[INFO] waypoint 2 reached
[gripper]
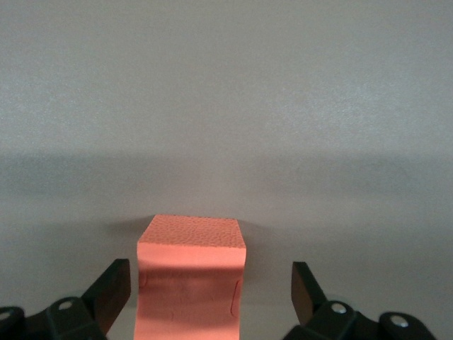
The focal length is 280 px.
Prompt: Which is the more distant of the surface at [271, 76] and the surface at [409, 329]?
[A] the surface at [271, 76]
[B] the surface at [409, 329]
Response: [A] the surface at [271, 76]

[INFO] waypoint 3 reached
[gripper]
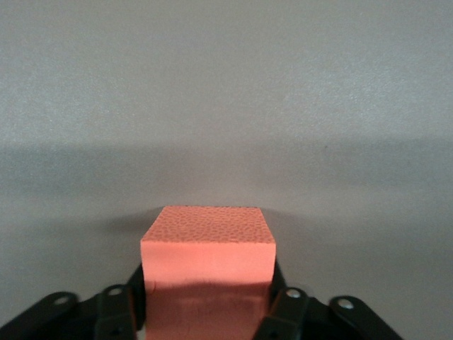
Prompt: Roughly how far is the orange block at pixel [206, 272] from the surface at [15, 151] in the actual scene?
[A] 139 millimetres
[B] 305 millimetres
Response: [A] 139 millimetres

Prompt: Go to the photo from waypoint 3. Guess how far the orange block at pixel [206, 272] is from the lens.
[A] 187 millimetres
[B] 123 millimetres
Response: [B] 123 millimetres

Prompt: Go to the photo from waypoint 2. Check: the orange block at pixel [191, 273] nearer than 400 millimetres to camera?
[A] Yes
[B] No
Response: [A] Yes

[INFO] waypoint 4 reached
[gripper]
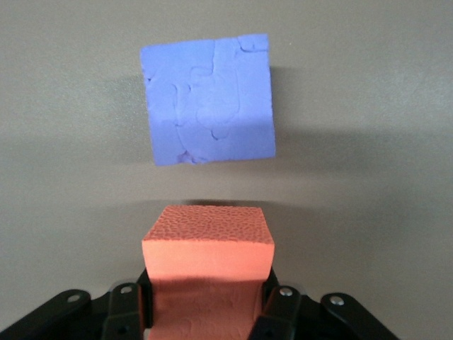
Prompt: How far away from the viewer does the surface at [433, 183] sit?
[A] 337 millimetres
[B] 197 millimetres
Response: [B] 197 millimetres

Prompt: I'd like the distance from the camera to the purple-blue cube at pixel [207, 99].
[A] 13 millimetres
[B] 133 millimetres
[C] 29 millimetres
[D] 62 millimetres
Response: [B] 133 millimetres

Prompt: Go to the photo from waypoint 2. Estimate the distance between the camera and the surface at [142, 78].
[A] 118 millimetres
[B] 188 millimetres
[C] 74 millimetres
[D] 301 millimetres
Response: [B] 188 millimetres

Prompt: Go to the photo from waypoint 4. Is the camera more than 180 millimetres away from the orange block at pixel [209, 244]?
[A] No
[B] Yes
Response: [A] No

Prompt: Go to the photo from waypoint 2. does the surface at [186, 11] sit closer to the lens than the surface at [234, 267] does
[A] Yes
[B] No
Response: [B] No

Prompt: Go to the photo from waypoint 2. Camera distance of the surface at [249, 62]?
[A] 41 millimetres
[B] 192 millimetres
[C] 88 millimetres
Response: [B] 192 millimetres

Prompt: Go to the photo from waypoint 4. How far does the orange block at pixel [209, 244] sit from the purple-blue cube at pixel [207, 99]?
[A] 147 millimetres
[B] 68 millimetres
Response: [B] 68 millimetres

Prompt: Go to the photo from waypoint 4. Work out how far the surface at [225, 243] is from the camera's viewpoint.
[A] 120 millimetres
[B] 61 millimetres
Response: [A] 120 millimetres

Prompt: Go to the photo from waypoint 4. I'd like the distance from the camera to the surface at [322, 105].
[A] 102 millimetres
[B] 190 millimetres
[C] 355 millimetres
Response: [B] 190 millimetres

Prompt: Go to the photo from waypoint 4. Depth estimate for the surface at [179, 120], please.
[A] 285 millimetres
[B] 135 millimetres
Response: [B] 135 millimetres

